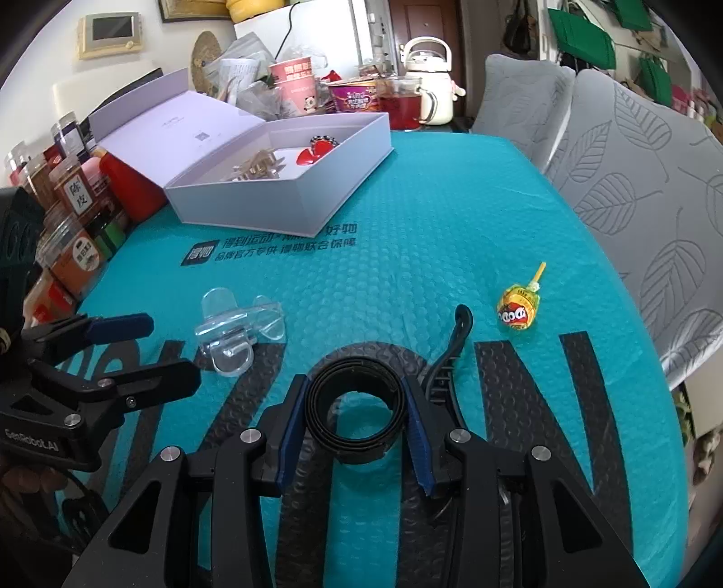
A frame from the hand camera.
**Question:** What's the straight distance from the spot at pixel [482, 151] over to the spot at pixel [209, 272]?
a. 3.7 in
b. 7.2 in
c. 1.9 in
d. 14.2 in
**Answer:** d. 14.2 in

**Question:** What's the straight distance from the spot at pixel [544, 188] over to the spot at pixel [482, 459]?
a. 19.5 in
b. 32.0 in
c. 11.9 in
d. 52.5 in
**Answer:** c. 11.9 in

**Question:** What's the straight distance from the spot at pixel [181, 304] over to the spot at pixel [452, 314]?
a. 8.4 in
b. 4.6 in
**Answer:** a. 8.4 in

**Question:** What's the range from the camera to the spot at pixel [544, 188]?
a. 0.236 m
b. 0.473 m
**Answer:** a. 0.236 m

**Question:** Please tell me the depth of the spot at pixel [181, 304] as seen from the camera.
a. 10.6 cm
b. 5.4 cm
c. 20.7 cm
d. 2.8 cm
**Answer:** c. 20.7 cm

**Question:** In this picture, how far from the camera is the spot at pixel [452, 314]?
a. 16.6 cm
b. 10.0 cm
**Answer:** a. 16.6 cm

